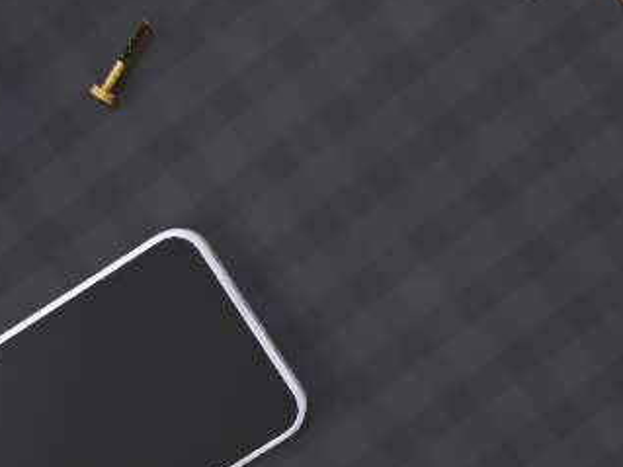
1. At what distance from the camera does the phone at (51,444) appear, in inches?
10.0 in
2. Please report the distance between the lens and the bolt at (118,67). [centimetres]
24.7 cm
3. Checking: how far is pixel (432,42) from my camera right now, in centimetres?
24.5 cm
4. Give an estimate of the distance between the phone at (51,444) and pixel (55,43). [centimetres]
12.4 cm
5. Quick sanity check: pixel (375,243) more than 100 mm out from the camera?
yep
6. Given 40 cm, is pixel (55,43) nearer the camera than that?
yep
